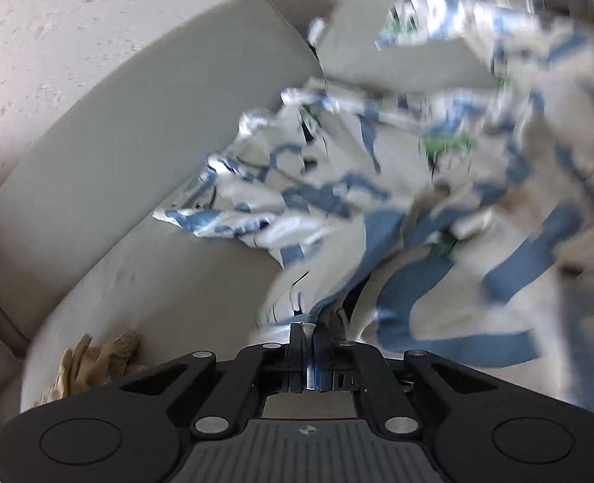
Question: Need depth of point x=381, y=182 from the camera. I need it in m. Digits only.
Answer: 0.300

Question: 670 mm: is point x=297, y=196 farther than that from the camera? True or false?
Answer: False

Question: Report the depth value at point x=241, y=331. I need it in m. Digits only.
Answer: 0.277

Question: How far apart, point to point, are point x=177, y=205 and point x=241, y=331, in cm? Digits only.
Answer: 28.1

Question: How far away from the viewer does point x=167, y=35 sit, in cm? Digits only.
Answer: 50.0

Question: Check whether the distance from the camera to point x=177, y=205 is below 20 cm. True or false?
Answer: False

